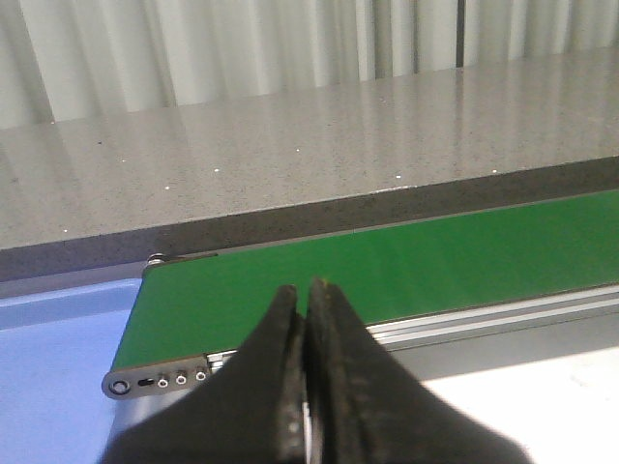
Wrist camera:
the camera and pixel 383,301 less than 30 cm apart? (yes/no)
no

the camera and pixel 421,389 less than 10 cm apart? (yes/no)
yes

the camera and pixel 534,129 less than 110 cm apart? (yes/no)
yes

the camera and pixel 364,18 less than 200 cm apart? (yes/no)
yes

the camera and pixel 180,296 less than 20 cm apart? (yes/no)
no

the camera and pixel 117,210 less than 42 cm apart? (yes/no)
no

